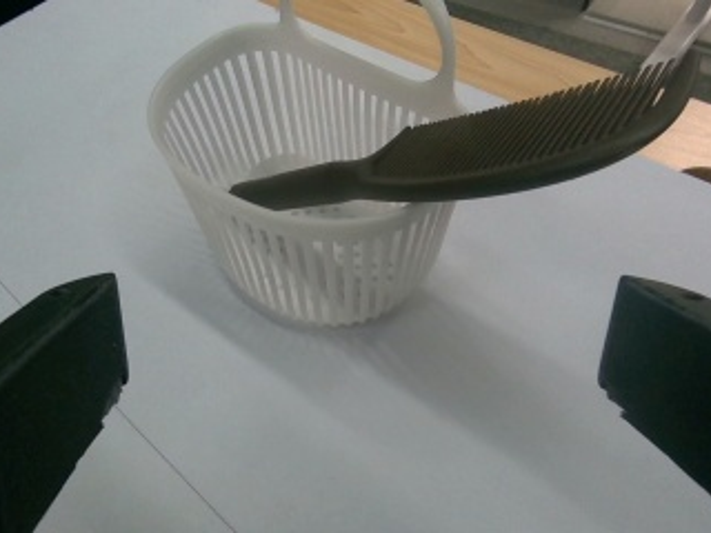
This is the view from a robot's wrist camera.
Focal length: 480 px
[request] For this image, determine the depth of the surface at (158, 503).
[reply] approx. 0.199 metres
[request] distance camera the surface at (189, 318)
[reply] approx. 0.247 metres
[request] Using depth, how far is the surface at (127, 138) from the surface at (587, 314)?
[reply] approx. 0.304 metres
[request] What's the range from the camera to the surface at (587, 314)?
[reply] approx. 0.246 metres
